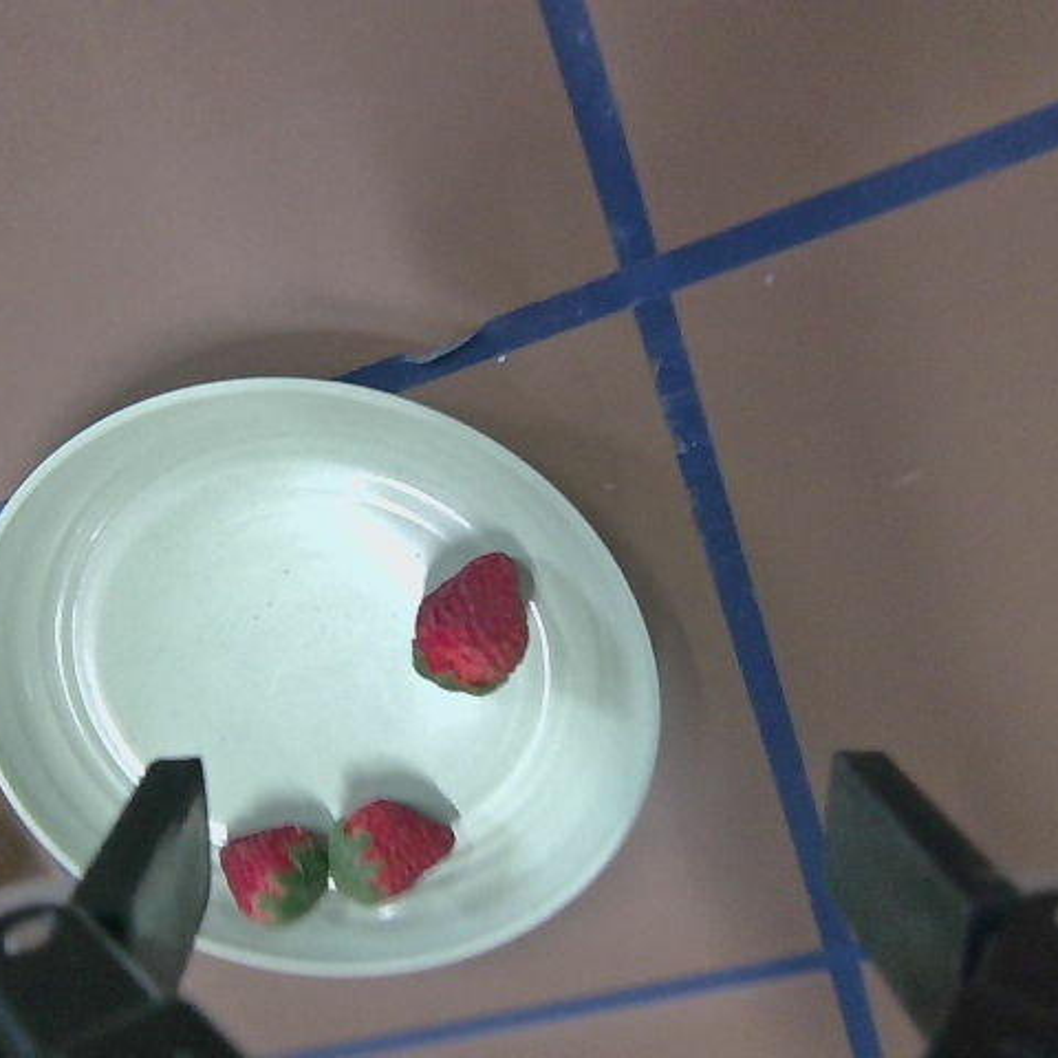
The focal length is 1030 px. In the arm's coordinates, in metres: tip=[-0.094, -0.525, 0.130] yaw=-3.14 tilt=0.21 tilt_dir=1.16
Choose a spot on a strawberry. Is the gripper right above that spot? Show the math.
Strawberry: pixel (470, 629)
Spot straight below the gripper: (531, 504)
Gap right in the image ~ -0.016 m
Gap up in the image ~ -0.030 m
Image right, in the arm's axes = (cos(yaw), sin(yaw)) = (cos(-3.14), sin(-3.14)) = (-1.000, -0.002)
Image up, in the arm's axes = (-sin(yaw), cos(yaw)) = (0.002, -1.000)
Move = gap right * image right + gap up * image up = -0.016 * (-1.000, -0.002) + (-0.030) * (0.002, -1.000) = (0.016, 0.030) m
Goal = tip + move = (-0.094, -0.525) + (0.016, 0.030) = (-0.078, -0.495) m
Length of the move = sqrt(0.016**2 + 0.030**2) = 0.034 m
Lined up (within 0.02 m)? 0.034 >= 0.02, so no
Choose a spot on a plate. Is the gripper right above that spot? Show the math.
Plate: pixel (199, 583)
Spot straight below the gripper: (531, 504)
Gap right in the image ~ -0.095 m
Gap up in the image ~ -0.030 m
Image right, in the arm's axes = (cos(yaw), sin(yaw)) = (cos(-3.14), sin(-3.14)) = (-1.000, -0.002)
Image up, in the arm's axes = (-sin(yaw), cos(yaw)) = (0.002, -1.000)
Move = gap right * image right + gap up * image up = -0.095 * (-1.000, -0.002) + (-0.030) * (0.002, -1.000) = (0.095, 0.030) m
Goal = tip + move = (-0.094, -0.525) + (0.095, 0.030) = (0.001, -0.495) m
Length of the move = sqrt(0.095**2 + 0.030**2) = 0.100 m
Lined up (within 0.02 m)? 0.100 >= 0.02, so no
